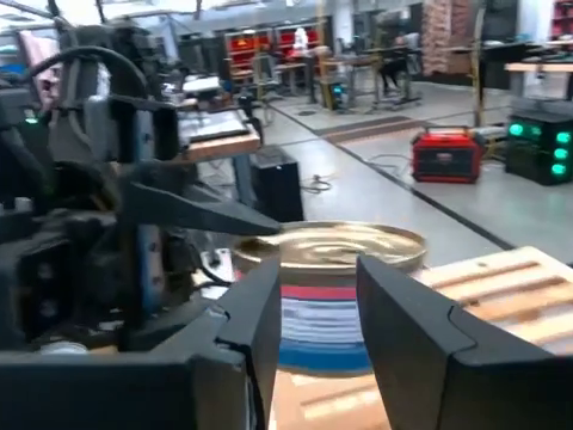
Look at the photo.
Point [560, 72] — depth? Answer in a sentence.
From the look of it, point [560, 72] is 285 cm from the camera.

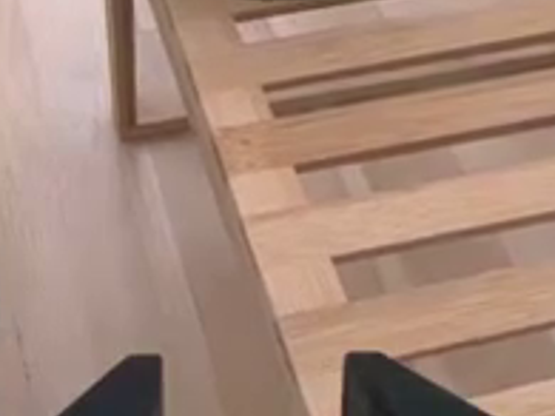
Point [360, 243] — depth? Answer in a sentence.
From the look of it, point [360, 243] is 22 cm from the camera.

